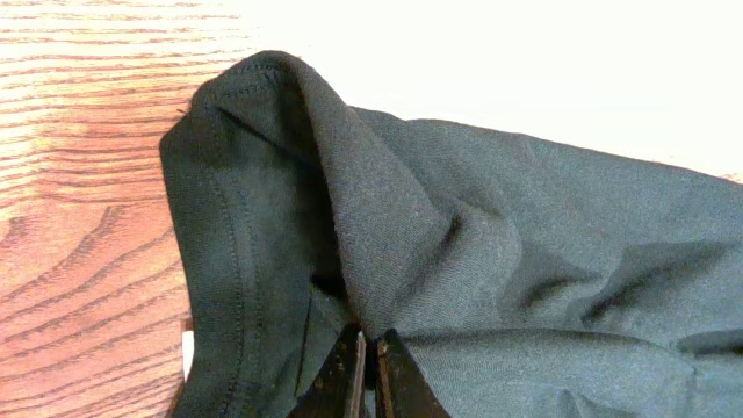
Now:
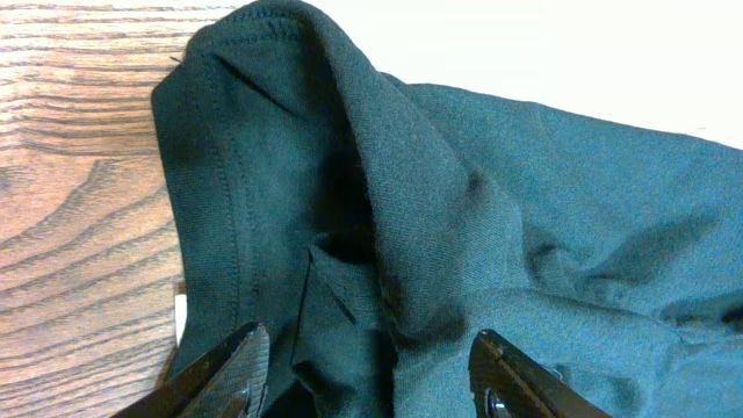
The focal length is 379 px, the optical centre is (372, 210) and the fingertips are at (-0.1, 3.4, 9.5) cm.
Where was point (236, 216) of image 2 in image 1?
[240, 254]
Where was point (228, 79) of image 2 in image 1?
[230, 127]
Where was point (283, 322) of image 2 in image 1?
[287, 354]
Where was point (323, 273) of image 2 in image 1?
[321, 308]
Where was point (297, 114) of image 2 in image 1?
[296, 156]
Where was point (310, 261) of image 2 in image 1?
[311, 295]
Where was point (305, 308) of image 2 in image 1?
[308, 339]
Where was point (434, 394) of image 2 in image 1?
out of view
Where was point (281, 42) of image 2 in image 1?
[277, 91]
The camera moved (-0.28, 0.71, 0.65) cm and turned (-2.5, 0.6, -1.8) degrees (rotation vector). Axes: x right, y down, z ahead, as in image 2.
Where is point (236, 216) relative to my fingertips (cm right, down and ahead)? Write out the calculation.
In image 1: (240, 254)
Lens distortion: small
With the camera's turn undone = (240, 254) rotated by (2.5, -0.6, 1.8) degrees = (235, 233)
Shift in y = 233 - 216 = 17 px
Pixels from centre = 233 - 210 = 23 px
Depth = (focal length * move down - pixels from centre * move ahead) / shift = (379 * 0.71 - 23 * 0.65) / 17 = (269.09 - 14.95) / 17 = 254.14 / 17 = 14.9 cm
Right of the camera = (x - centre x) * depth / focal length = (236 - 372) * 14.9 / 379 = -5.3 cm
Down from the camera = (y - centre y) * depth / focal length = (216 - 210) * 14.9 / 379 = 0.2 cm
Offset = (right, down, depth) - fingertips = (-5.3, 0.2, 14.9) - (-0.1, 3.4, 9.5) = (-5.2, -3.2, 5.4) cm
Would the fingertips close on that exact spot? no
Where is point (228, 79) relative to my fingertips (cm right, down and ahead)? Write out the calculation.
In image 1: (230, 127)
Lens distortion: small
With the camera's turn undone = (230, 127) rotated by (2.5, -0.6, 1.8) degrees = (227, 105)
Shift in y = 105 - 79 = 26 px
Pixels from centre = 105 - 210 = -105 px
Depth = (focal length * move down - pixels from centre * move ahead) / shift = (379 * 0.71 - (-105) * 0.65) / 26 = (269.09 - (-68.25)) / 26 = 337.34 / 26 = 13.0 cm
Right of the camera = (x - centre x) * depth / focal length = (228 - 372) * 13.0 / 379 = -4.9 cm
Down from the camera = (y - centre y) * depth / focal length = (79 - 210) * 13.0 / 379 = -4.5 cm
Offset = (right, down, depth) - fingertips = (-4.9, -4.5, 13.0) - (-0.1, 3.4, 9.5) = (-4.8, -7.9, 3.5) cm
Would the fingertips close on that exact spot? no
